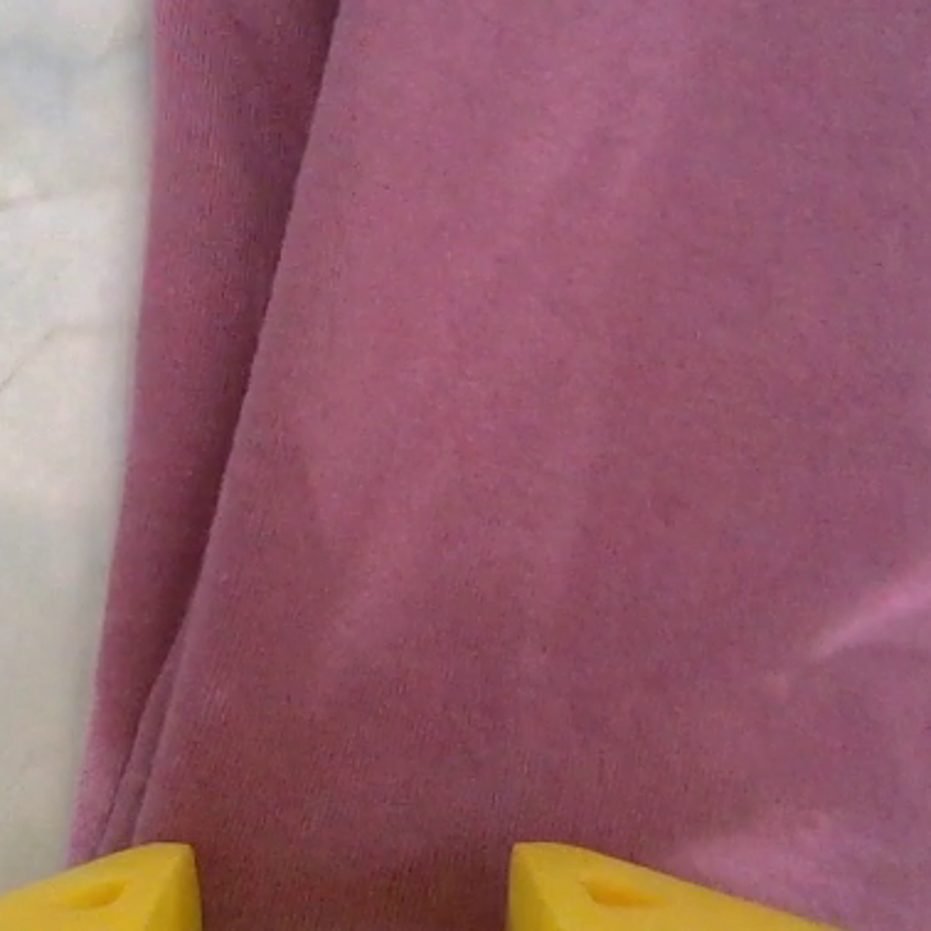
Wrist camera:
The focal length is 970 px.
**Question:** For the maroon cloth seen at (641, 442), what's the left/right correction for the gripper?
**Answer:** Right by 1.3 in.

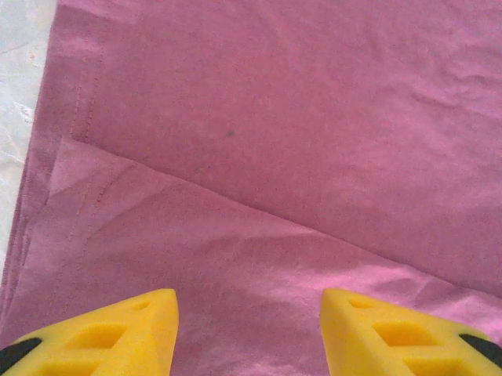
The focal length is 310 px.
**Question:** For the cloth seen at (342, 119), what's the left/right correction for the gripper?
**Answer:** Right by 2.0 in.

